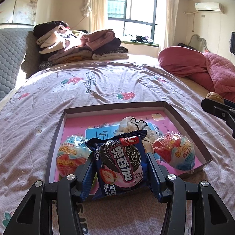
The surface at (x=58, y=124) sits 24 cm from the camera.
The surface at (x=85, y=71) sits 63 cm from the camera.
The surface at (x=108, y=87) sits 47 cm from the camera.
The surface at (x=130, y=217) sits 12 cm from the camera.
